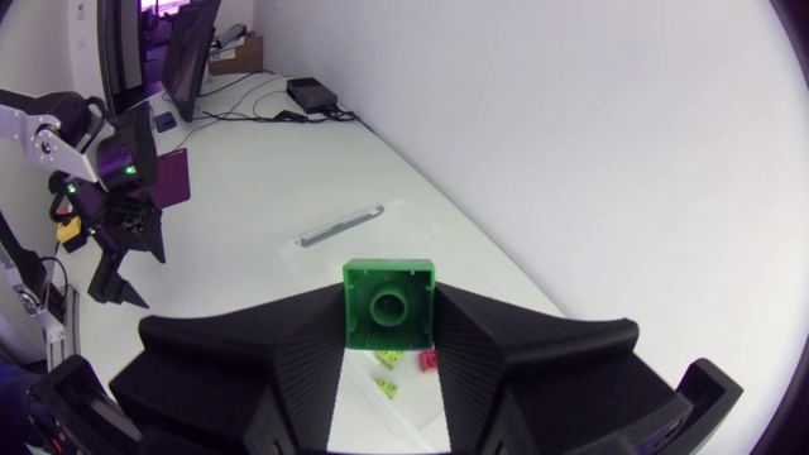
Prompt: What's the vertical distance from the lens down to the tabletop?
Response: 416 mm.

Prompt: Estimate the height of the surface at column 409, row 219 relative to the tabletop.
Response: 164 mm.

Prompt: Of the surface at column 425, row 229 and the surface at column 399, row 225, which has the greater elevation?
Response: The surface at column 425, row 229.

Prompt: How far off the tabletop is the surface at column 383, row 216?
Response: 162 mm.

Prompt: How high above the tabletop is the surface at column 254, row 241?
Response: 0 mm.

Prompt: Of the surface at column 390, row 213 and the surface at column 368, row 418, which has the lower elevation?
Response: The surface at column 368, row 418.

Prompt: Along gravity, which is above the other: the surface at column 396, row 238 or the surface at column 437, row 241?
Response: The surface at column 437, row 241.

